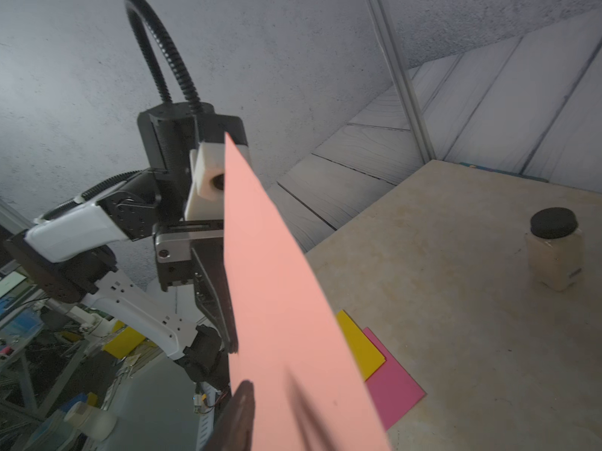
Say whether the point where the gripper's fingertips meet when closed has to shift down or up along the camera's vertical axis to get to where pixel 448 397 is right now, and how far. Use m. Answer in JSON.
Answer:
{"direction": "down", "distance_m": 0.155}

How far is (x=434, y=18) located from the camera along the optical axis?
0.568 m

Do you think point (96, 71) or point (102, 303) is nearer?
point (102, 303)

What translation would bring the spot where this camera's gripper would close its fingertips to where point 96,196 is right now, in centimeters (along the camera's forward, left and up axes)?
(21.4, 24.7, 8.8)

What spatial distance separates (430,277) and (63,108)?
2.760ft

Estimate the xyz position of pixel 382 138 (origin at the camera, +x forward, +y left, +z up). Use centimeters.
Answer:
(74.6, -23.6, 23.0)

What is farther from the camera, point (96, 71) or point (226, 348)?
point (96, 71)

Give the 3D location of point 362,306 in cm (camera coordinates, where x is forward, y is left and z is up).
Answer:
(50.9, -12.5, -15.5)

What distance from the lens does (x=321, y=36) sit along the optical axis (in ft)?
2.107

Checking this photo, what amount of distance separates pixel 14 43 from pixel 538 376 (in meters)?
1.011

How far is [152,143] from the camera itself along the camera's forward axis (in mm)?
241

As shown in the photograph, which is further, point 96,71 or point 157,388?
point 157,388

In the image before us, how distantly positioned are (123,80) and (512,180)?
33.44 inches

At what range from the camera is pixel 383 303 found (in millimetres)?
487

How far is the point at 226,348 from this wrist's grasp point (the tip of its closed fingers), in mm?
100

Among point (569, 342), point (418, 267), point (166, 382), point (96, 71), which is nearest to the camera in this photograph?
point (569, 342)

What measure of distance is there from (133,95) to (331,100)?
1.564 ft

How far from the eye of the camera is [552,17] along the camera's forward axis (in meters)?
0.403

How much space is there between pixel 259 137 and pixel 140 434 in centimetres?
77.6

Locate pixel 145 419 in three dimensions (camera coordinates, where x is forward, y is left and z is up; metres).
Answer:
(0.646, 0.418, -0.486)

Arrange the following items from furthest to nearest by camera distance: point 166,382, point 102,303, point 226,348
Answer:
point 166,382
point 102,303
point 226,348

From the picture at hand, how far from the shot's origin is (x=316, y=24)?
2.076 feet

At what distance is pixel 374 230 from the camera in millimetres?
660

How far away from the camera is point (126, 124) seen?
0.603 meters

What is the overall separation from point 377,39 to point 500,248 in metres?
0.546

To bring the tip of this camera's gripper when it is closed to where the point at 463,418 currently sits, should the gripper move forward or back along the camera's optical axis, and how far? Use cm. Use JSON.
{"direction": "forward", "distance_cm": 20.9}

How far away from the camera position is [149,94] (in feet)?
1.953
